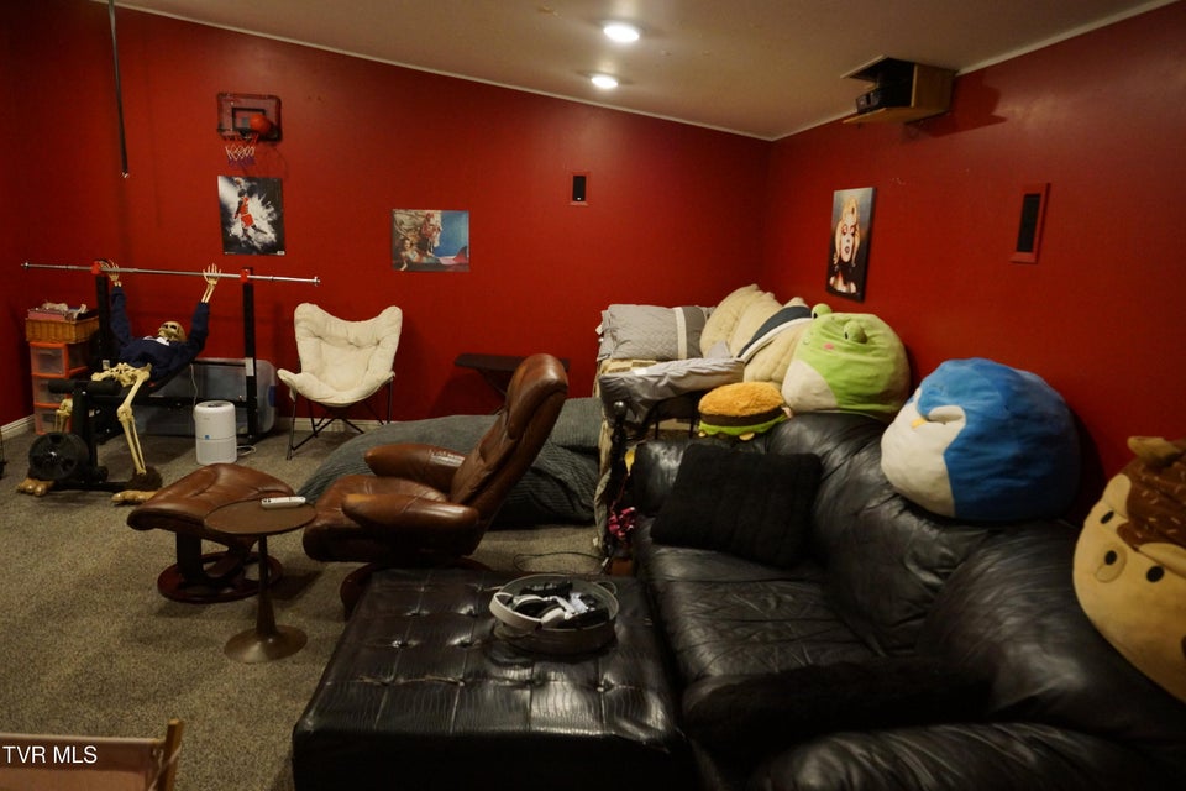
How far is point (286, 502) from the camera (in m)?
2.819
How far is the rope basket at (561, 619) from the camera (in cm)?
210.0
